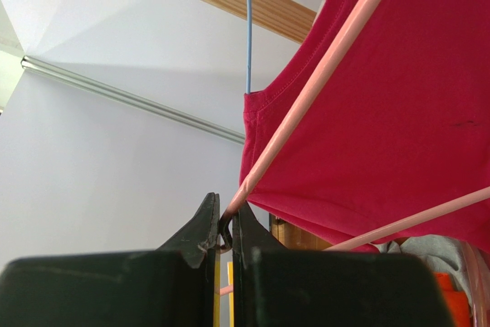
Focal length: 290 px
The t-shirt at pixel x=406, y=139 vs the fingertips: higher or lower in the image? higher
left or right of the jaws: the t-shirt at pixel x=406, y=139 right
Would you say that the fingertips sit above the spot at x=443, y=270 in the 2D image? yes
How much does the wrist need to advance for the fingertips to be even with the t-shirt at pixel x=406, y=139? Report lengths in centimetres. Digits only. 16.0
